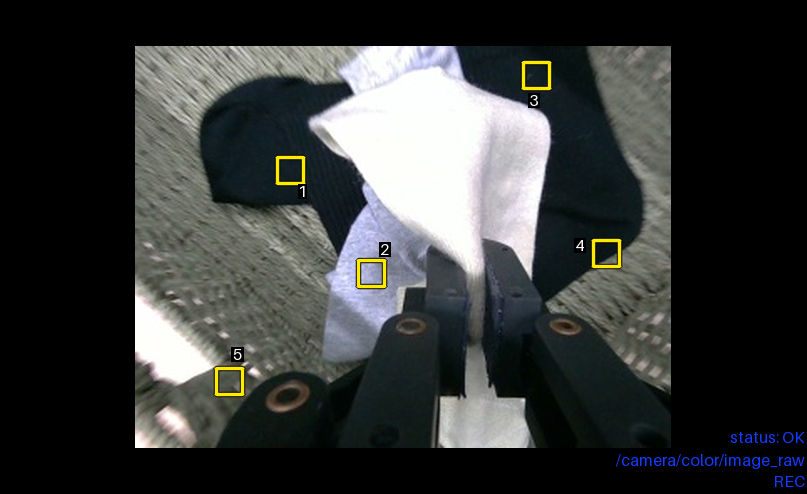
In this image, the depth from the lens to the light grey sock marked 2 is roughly 19.3 cm.
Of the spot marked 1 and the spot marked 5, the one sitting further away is the spot marked 1.
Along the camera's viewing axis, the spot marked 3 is 20.3 cm out.
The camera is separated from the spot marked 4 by 20.2 cm.
